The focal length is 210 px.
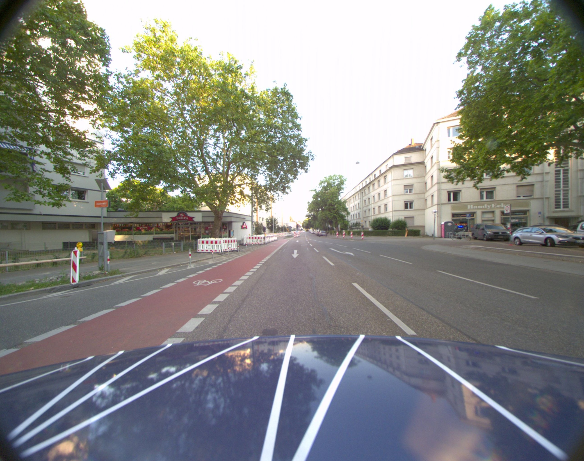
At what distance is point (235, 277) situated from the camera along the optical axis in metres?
7.64

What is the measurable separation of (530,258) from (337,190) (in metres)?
43.9

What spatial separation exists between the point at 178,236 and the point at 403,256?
25.8m

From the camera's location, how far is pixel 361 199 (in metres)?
62.9

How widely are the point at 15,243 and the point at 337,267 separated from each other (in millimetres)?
27526

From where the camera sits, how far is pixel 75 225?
856 inches

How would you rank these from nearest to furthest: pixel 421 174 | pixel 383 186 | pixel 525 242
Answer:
pixel 525 242 < pixel 421 174 < pixel 383 186

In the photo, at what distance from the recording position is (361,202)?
62.9 meters

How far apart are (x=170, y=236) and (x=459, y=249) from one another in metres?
28.3

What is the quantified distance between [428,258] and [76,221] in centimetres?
3014

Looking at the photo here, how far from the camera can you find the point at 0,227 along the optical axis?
17421 millimetres

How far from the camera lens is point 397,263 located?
32.0 feet

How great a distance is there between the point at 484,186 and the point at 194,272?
117ft

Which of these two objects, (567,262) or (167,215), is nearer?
(567,262)

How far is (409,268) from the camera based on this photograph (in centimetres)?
856

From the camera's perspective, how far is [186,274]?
8.75 meters

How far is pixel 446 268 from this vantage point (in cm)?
839

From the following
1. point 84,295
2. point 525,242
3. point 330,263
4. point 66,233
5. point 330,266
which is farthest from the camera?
point 66,233

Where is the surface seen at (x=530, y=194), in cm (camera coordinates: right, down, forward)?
(2952, -481, 2553)

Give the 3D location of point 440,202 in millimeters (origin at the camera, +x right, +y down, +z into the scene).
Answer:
(20916, -4282, 29121)

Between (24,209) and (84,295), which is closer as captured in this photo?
(84,295)

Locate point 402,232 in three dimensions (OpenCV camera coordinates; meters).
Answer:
(17.20, -0.05, 32.18)

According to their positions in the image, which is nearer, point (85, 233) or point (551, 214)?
point (85, 233)
